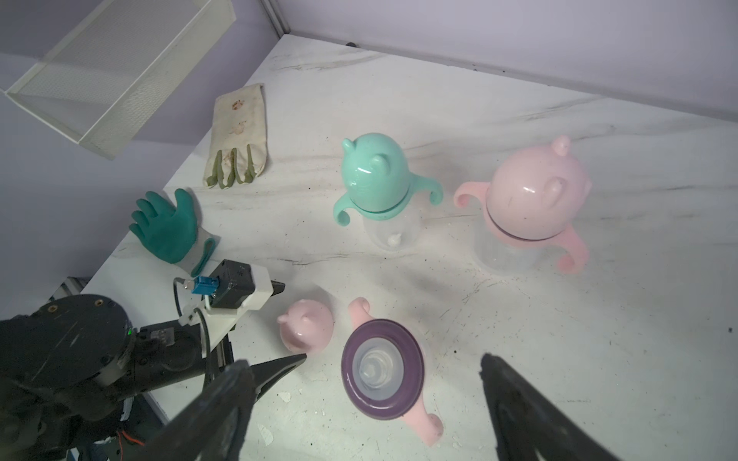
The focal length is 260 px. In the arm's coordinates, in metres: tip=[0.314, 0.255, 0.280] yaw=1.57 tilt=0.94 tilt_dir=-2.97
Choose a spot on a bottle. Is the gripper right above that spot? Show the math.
Bottle: at (381, 379)
Spot straight below the gripper: (400, 366)
Gap right in the picture ≈ -0.014 m
Gap up in the picture ≈ -0.008 m
Picture right, in the arm's axes = (cos(yaw), sin(yaw)) = (cos(1.57), sin(1.57)) = (0.001, 1.000)
Picture up, in the arm's axes = (-sin(yaw), cos(yaw)) = (-1.000, 0.001)
Move = gap right * picture right + gap up * picture up = -0.014 * (0.001, 1.000) + (-0.008) * (-1.000, 0.001) = (0.008, -0.014) m
Goal = tip + move = (0.314, 0.255) + (0.008, -0.014) = (0.322, 0.241) m
Length of the move = sqrt(0.008^2 + (-0.014)^2) = 0.016 m
Lined up (within 0.02 m)? 0.016 < 0.02, so yes
